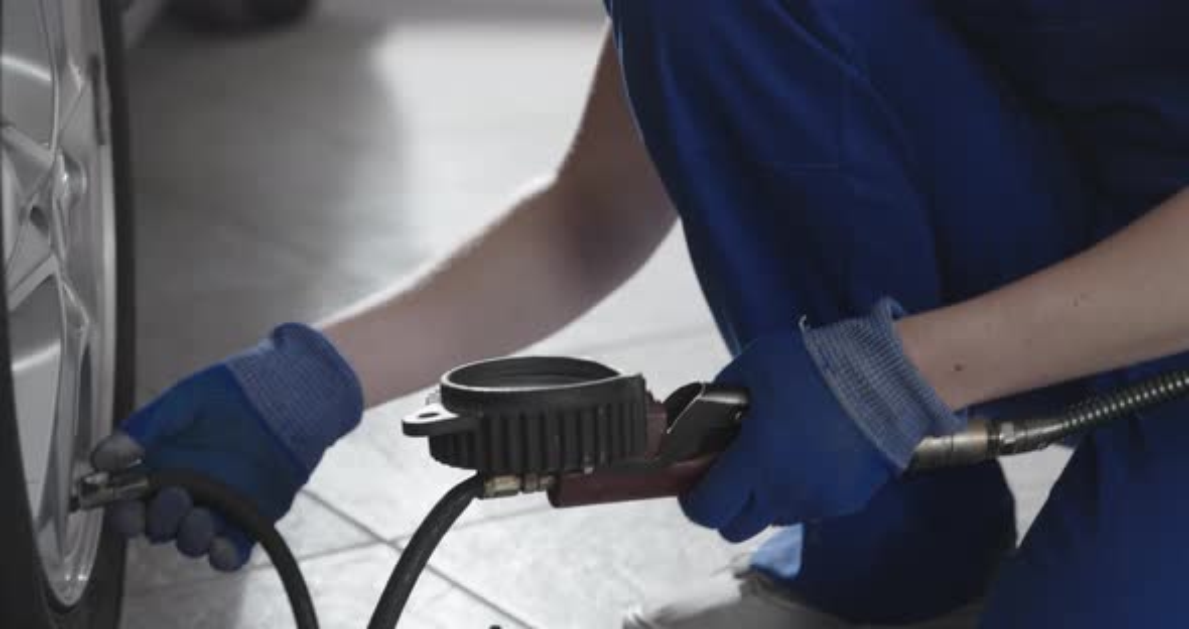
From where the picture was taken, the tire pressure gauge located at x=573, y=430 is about 163 cm away.
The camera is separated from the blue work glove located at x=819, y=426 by 172 cm.
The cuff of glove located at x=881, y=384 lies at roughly 174 cm from the camera.
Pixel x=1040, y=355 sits 177 cm from the camera.
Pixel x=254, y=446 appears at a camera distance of 184 cm.
